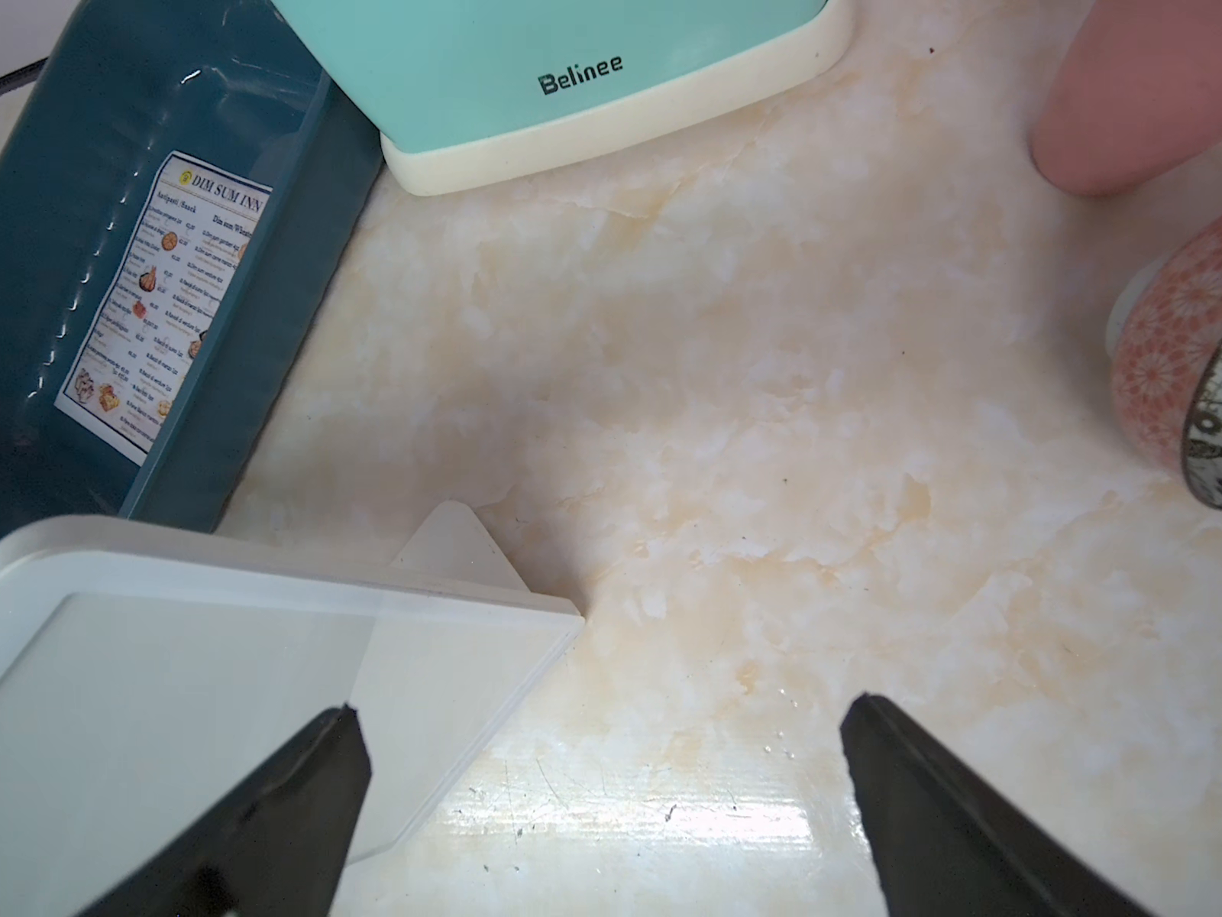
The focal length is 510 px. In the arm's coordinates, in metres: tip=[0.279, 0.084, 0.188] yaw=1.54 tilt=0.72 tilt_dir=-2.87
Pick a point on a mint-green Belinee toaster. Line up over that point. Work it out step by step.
Mint-green Belinee toaster: pixel (499, 90)
Spot straight below the gripper: (698, 624)
Gap right in the picture ≈ -0.089 m
Gap up in the picture ≈ 0.255 m
Picture right, in the arm's axes = (cos(yaw), sin(yaw)) = (cos(1.54), sin(1.54)) = (0.031, 1.000)
Picture up, in the arm's axes = (-sin(yaw), cos(yaw)) = (-1.000, 0.031)
Move = gap right · picture right + gap up · picture up = -0.089 · (0.031, 1.000) + 0.255 · (-1.000, 0.031) = (-0.258, -0.081) m
Goal = tip + move = (0.279, 0.084) + (-0.258, -0.081) = (0.021, 0.003) m
Distance to move = √((-0.258)² + (-0.081)²) = 0.270 m
Already lined up (within 0.02 m)? 0.270 ≥ 0.02, so no
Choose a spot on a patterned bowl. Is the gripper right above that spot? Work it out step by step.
Patterned bowl: pixel (1191, 374)
Spot straight below the gripper: (698, 624)
Gap right in the picture ≈ 0.172 m
Gap up in the picture ≈ 0.087 m
Picture right, in the arm's axes = (cos(yaw), sin(yaw)) = (cos(1.54), sin(1.54)) = (0.031, 1.000)
Picture up, in the arm's axes = (-sin(yaw), cos(yaw)) = (-1.000, 0.031)
Move = gap right · picture right + gap up · picture up = 0.172 · (0.031, 1.000) + 0.087 · (-1.000, 0.031) = (-0.082, 0.175) m
Goal = tip + move = (0.279, 0.084) + (-0.082, 0.175) = (0.197, 0.259) m
Distance to move = √((-0.082)² + 0.175²) = 0.193 m
Lined up (within 0.02 m)? 0.193 ≥ 0.02, so no
